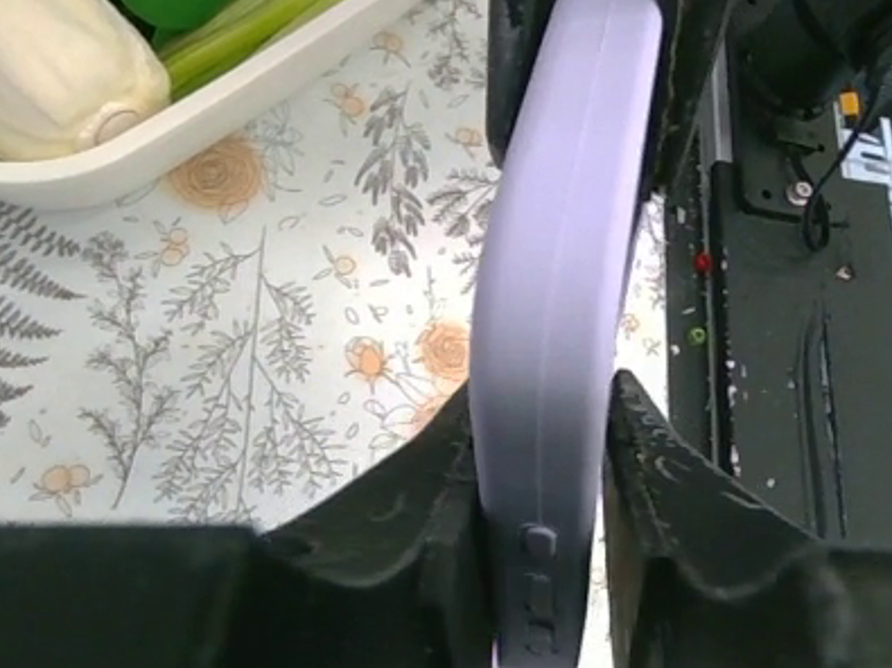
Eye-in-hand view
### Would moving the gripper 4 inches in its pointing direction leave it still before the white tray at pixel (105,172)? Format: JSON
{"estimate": true}

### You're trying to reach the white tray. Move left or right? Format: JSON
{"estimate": "left"}

